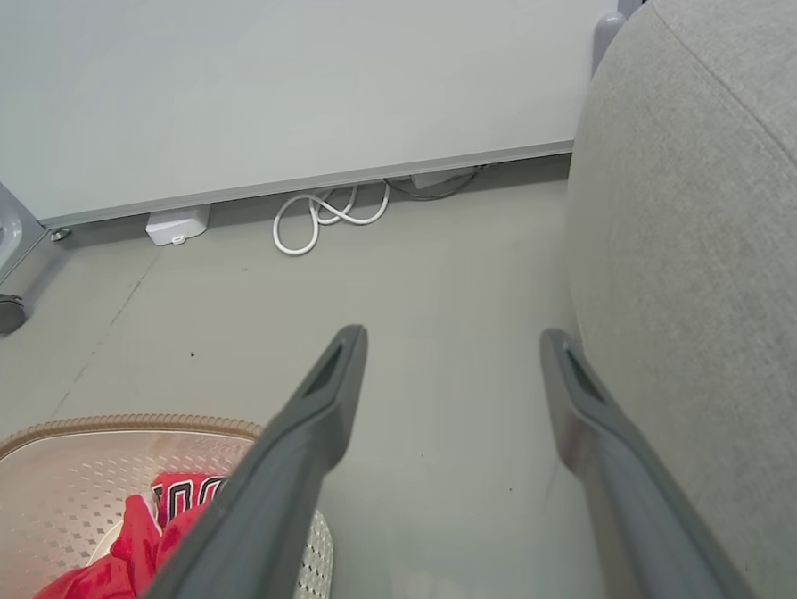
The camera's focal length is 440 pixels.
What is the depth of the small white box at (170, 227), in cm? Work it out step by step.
Real size ≈ 10.1 cm
Edges: (146, 231), (207, 222)
Apparent size = √((207 − 146)² + (231 − 222)²) = 62 px
Depth = focal length × real size ÷ apparent size = 440 × 10.1 ÷ 62 = 71.7 cm
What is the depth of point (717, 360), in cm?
15.3
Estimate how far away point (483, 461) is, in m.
0.437
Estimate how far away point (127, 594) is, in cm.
31.4
